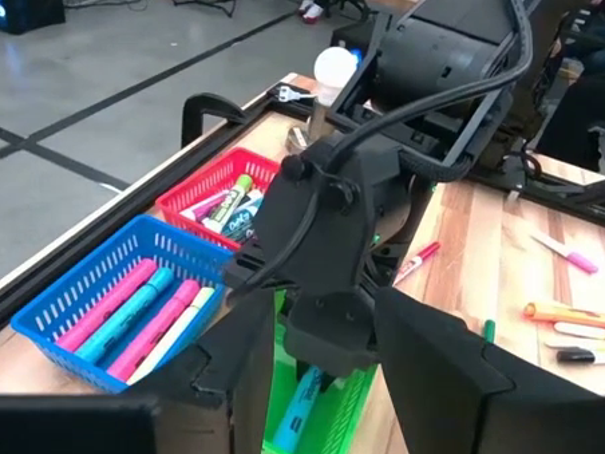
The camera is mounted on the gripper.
(1) If you measured from the camera, would pixel x=202, y=297 or pixel x=412, y=449 be closer?
a. pixel x=202, y=297
b. pixel x=412, y=449
Solution: b
(2) If you measured from the camera, would pixel x=368, y=91 or pixel x=180, y=87 be closer?
a. pixel x=180, y=87
b. pixel x=368, y=91
Solution: b
(3) If you measured from the camera, would pixel x=296, y=256 or pixel x=525, y=98 be closer?
a. pixel x=296, y=256
b. pixel x=525, y=98
Solution: a
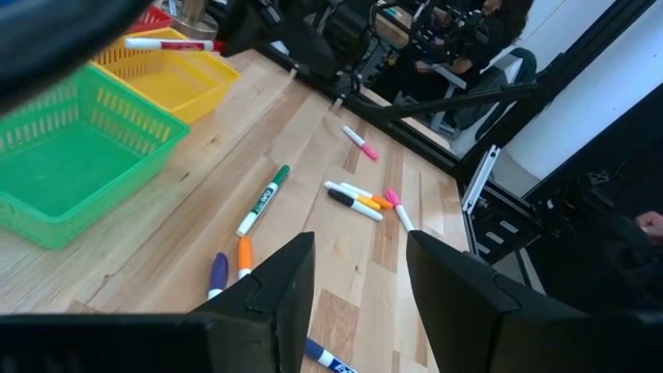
(4) If you measured from the camera, would pixel x=571, y=128 or pixel x=314, y=194 be closer?
a. pixel x=314, y=194
b. pixel x=571, y=128
Solution: a
(5) If you measured from the camera, would pixel x=456, y=309 or pixel x=352, y=246 be closer?
a. pixel x=456, y=309
b. pixel x=352, y=246
Solution: a
(6) If you measured from the camera, would pixel x=202, y=106 or pixel x=555, y=143 be closer?
a. pixel x=202, y=106
b. pixel x=555, y=143
Solution: a
